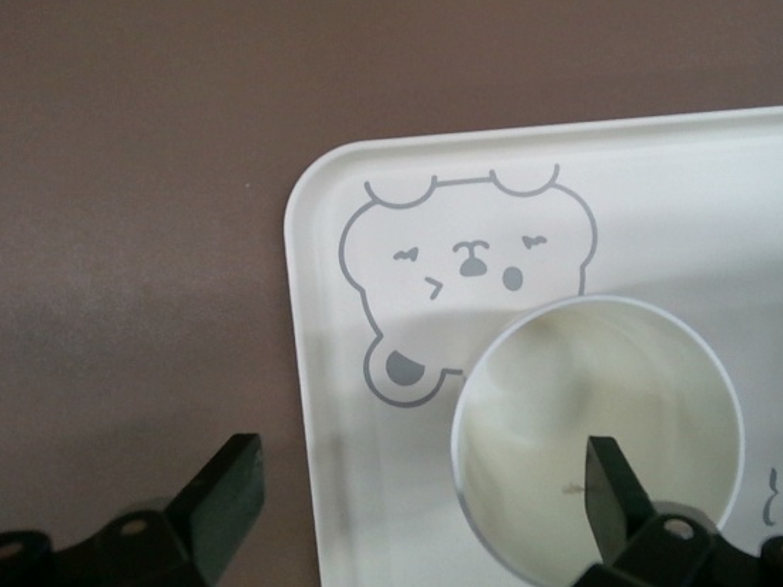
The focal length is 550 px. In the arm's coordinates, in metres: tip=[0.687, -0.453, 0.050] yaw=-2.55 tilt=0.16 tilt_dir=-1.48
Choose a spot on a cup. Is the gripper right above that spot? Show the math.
Cup: at (593, 365)
Where the gripper would land: (422, 423)
Gap right in the picture: about 0.069 m
Gap up in the picture: about 0.021 m
Picture right, in the arm's axes = (cos(yaw), sin(yaw)) = (cos(-2.55), sin(-2.55)) = (-0.830, -0.558)
Picture up, in the arm's axes = (-sin(yaw), cos(yaw)) = (0.558, -0.830)
Move = gap right * picture right + gap up * picture up = 0.069 * (-0.830, -0.558) + 0.021 * (0.558, -0.830) = (-0.046, -0.056) m
Goal = tip + move = (0.687, -0.453) + (-0.046, -0.056) = (0.641, -0.509) m
Distance to move = sqrt((-0.046)^2 + (-0.056)^2) = 0.072 m
Lined up (within 0.02 m)? 0.072 >= 0.02, so no
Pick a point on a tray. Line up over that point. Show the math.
Tray: at (755, 223)
Where the gripper would land: (422, 423)
Gap right in the picture: about 0.141 m
Gap up in the picture: about 0.077 m
Picture right, in the arm's axes = (cos(yaw), sin(yaw)) = (cos(-2.55), sin(-2.55)) = (-0.830, -0.558)
Picture up, in the arm's axes = (-sin(yaw), cos(yaw)) = (0.558, -0.830)
Move = gap right * picture right + gap up * picture up = 0.141 * (-0.830, -0.558) + 0.077 * (0.558, -0.830) = (-0.074, -0.143) m
Goal = tip + move = (0.687, -0.453) + (-0.074, -0.143) = (0.613, -0.596) m
Distance to move = sqrt((-0.074)^2 + (-0.143)^2) = 0.161 m
Already lined up (within 0.02 m)? 0.161 >= 0.02, so no
